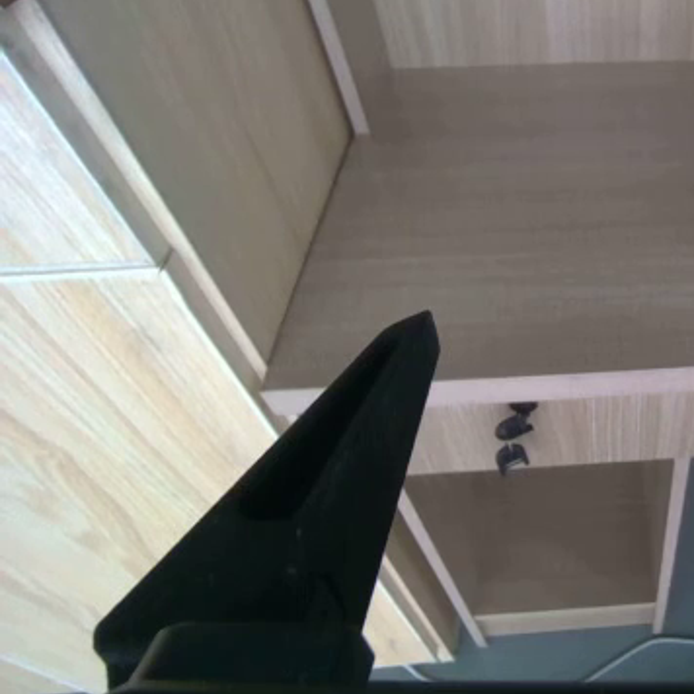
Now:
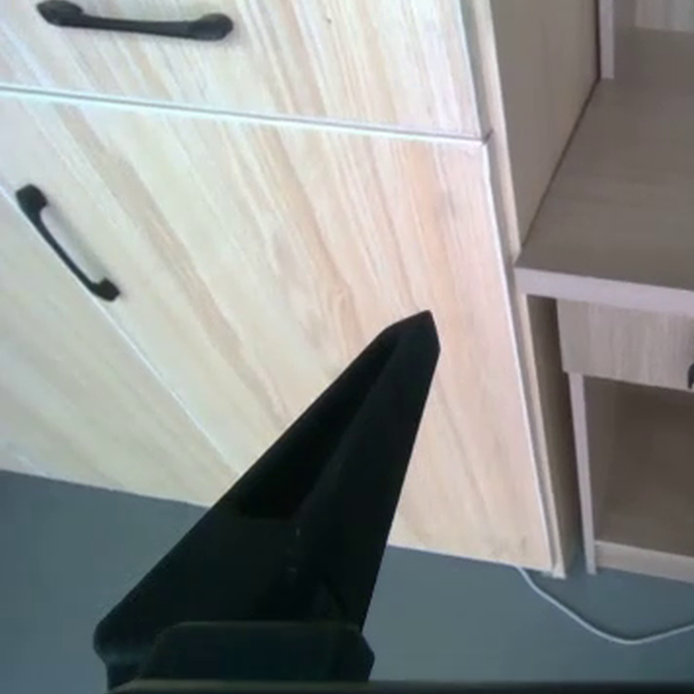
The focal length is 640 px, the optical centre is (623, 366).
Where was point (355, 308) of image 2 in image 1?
[80, 467]
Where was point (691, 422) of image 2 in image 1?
hidden
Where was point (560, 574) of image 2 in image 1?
[447, 657]
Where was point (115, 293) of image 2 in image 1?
out of view
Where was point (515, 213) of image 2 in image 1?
[242, 329]
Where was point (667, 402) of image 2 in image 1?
hidden
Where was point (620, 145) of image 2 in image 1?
[381, 212]
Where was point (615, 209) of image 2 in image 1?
[378, 293]
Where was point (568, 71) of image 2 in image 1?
[295, 142]
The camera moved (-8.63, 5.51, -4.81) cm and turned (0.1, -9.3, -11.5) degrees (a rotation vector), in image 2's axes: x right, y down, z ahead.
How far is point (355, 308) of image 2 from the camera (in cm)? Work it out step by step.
In image 1: (80, 467)
Lens distortion: small
Corrected for the turn = (80, 467) rotated by (-0.1, 9.3, 11.5) degrees = (230, 368)
Disparity in x = 230 - 355 = -125 px
Pixels from centre = 230 - 623 = -393 px
Depth = (focal length * move right - pixels from centre * move ahead) / disparity = (640 * (-8.63) - (-393) * (-4.81)) / (-125) = (-5523.2 - 1890.33) / (-125) = -7413.53 / (-125) = 59.3 cm
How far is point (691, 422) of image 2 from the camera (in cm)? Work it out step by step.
In image 1: hidden, so can't triangulate
Depth by eye ~ 112.5 cm
